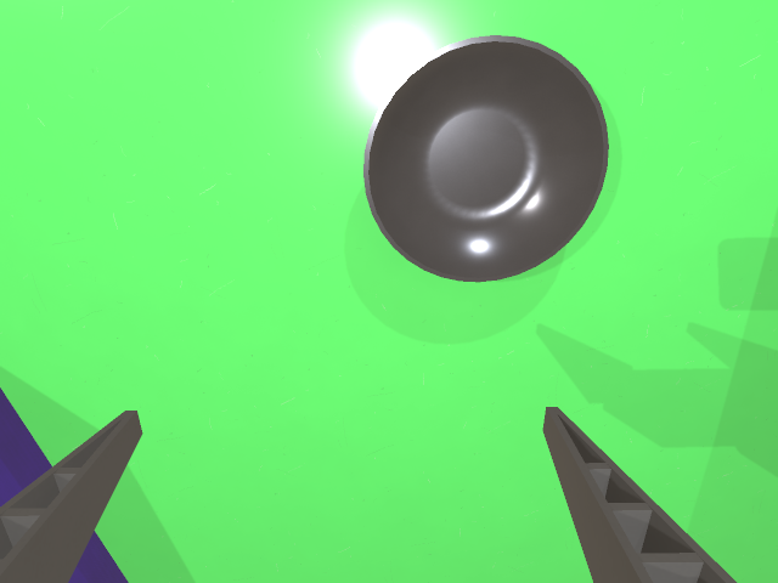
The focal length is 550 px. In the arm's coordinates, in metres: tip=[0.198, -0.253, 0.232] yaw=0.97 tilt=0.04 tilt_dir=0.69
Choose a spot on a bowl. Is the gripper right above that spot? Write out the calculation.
Bowl: pixel (485, 158)
Spot straight below the gripper: (355, 167)
Error right in the image ~ 0.083 m
Error up in the image ~ 0.005 m
Image right, in the arm's axes = (cos(yaw), sin(yaw)) = (cos(0.97), sin(0.97)) = (0.565, 0.825)
Image up, in the arm's axes = (-sin(yaw), cos(yaw)) = (-0.825, 0.565)
Move = error right * image right + error up * image up = 0.083 * (0.565, 0.825) + 0.005 * (-0.825, 0.565) = (0.043, 0.071) m
Goal = tip + move = (0.198, -0.253) + (0.043, 0.071) = (0.241, -0.182) m
Distance to move = sqrt(0.043**2 + 0.071**2) = 0.083 m
Lined up (within 0.02 m)? 0.083 >= 0.02, so no
